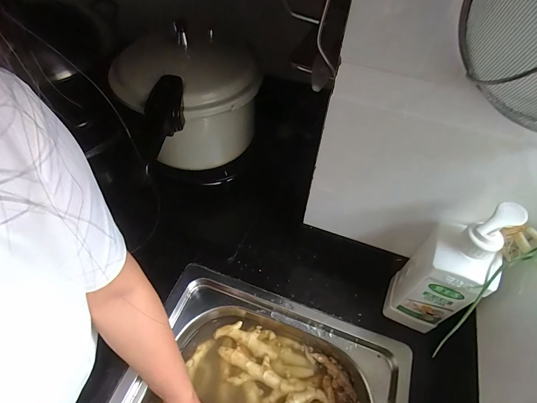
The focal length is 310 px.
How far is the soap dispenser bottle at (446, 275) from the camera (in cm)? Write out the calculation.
Edge pixels: (509, 202), (403, 325)
Physical size ≈ 22.5 cm
Apparent size = sqrt((509 - 403)^2 + (325 - 202)^2) = 162 px
Depth = focal length * physical size / apparent size = 310 * 22.5 / 162 = 43.1 cm
